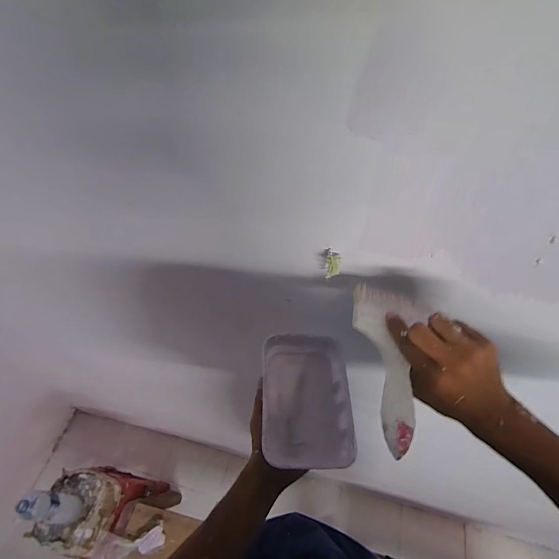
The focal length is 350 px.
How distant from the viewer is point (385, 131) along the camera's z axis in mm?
282

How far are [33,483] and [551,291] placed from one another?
2065mm

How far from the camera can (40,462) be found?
1.588 m

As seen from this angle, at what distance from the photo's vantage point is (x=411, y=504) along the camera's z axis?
163.5 centimetres

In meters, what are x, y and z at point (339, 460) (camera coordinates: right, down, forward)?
(0.075, 0.226, 0.436)

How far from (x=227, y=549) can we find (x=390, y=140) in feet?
1.567

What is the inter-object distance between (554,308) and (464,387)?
0.594 feet

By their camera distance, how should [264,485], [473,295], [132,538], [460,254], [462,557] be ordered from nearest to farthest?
[460,254], [473,295], [264,485], [132,538], [462,557]

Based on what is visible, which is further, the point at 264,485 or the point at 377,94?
the point at 264,485

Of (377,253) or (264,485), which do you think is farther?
(264,485)

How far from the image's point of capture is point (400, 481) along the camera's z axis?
163.9 cm

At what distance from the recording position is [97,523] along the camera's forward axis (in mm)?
1179

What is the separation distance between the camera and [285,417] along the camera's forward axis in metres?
0.481

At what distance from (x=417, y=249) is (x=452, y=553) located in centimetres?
185.0

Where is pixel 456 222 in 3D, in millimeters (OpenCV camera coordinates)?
(171, -55, 338)

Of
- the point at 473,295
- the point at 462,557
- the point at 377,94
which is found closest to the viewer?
the point at 377,94

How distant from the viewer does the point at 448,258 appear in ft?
1.239

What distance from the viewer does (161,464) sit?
65.73 inches

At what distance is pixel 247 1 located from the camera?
0.249 meters

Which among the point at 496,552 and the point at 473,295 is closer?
the point at 473,295

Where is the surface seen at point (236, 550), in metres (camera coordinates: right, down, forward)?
(-0.051, 0.321, 0.414)

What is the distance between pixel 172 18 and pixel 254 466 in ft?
1.614

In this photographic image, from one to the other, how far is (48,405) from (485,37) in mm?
1809
